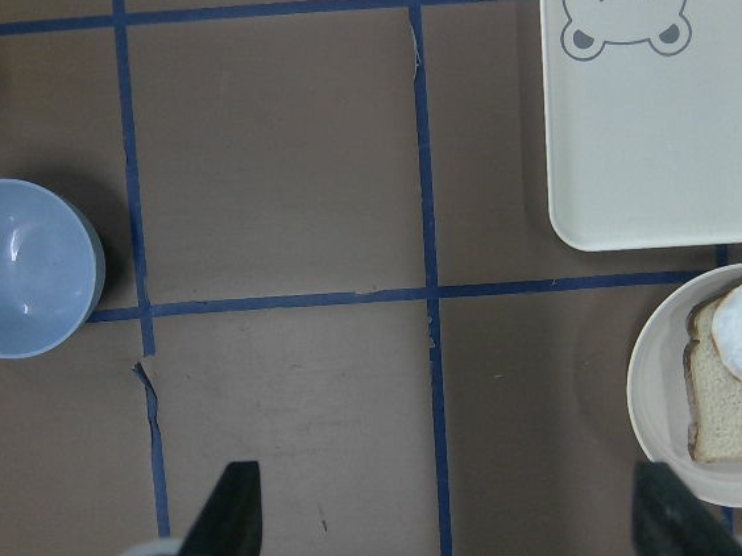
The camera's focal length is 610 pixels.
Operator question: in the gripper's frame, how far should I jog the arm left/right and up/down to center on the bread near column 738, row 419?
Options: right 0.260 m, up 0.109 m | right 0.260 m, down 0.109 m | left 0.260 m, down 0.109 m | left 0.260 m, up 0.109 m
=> right 0.260 m, down 0.109 m
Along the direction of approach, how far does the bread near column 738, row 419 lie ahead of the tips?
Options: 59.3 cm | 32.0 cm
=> 32.0 cm
